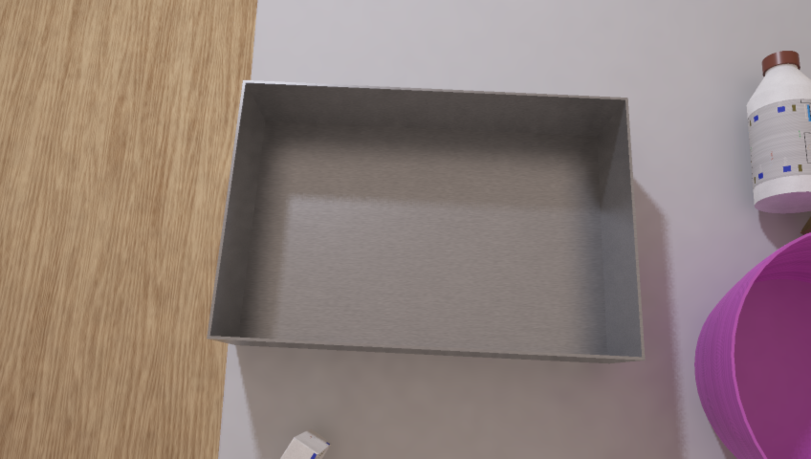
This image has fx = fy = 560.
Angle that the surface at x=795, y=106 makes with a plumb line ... 69 deg
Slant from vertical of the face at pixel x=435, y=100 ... 0 deg
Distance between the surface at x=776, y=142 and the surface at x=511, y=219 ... 24 centimetres
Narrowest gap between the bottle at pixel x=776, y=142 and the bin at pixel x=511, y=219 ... 13 centimetres
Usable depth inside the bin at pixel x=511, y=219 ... 7 centimetres
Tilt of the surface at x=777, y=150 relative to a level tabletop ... 52 deg
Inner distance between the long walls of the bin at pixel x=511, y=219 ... 22 centimetres
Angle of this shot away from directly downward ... 15 deg
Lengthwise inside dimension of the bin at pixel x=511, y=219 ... 33 centimetres
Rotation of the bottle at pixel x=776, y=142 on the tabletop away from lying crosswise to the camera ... 85 deg
